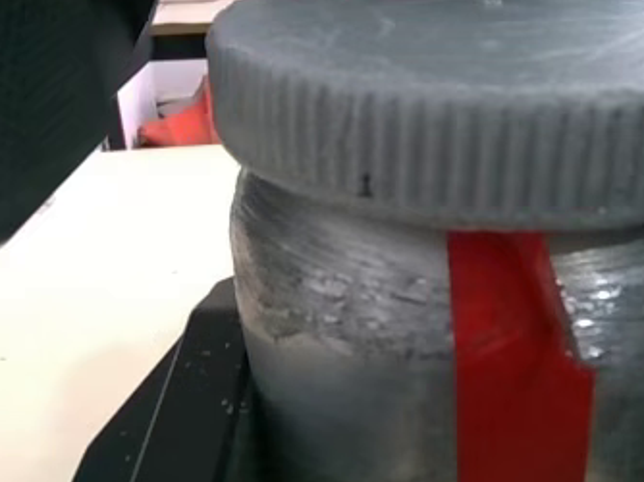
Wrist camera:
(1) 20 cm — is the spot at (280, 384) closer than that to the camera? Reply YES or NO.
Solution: YES
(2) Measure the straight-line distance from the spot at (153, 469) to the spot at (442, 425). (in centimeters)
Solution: around 2.3 cm
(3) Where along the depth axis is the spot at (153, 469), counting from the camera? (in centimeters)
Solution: around 6.2 cm
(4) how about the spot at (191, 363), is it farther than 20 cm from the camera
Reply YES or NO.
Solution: NO
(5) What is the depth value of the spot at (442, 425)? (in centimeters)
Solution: around 5.8 cm
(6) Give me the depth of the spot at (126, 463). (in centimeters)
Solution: around 6.4 cm
